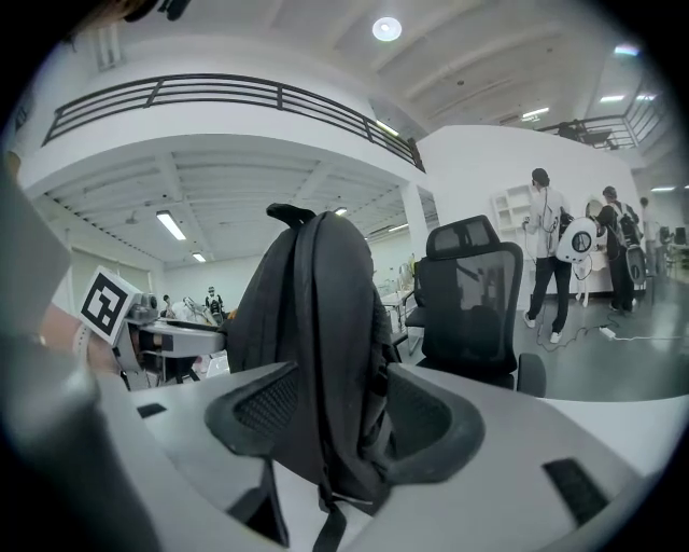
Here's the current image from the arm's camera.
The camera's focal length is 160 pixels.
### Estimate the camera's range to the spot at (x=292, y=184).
The camera is 91.3 inches from the spot at (x=292, y=184).

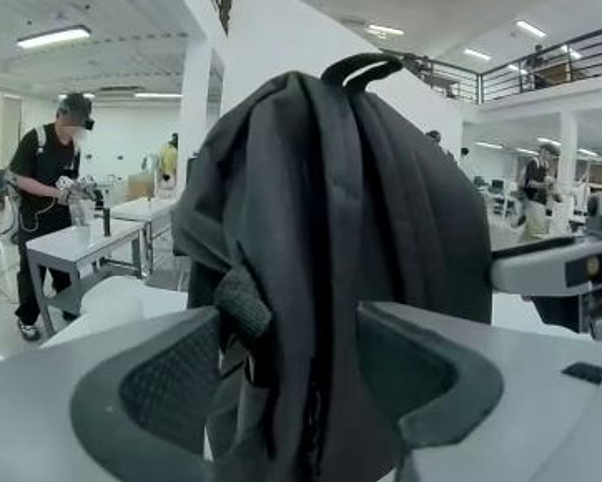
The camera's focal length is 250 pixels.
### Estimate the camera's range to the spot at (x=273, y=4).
The camera is 105.7 inches from the spot at (x=273, y=4).

